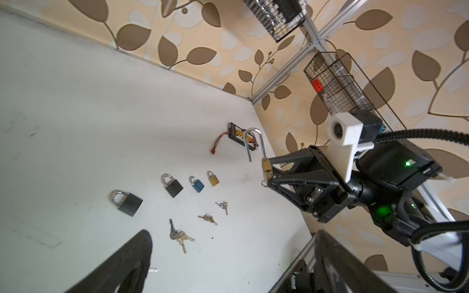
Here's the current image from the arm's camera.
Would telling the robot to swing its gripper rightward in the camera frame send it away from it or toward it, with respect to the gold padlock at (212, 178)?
away from it
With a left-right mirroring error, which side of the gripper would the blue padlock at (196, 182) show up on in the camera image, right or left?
right
